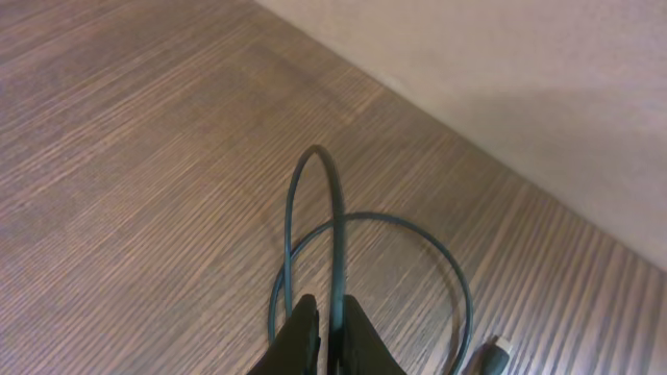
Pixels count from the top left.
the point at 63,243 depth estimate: 7.0 inches
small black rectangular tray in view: No
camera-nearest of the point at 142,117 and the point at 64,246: The point at 64,246
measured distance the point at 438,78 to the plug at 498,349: 6.5 inches
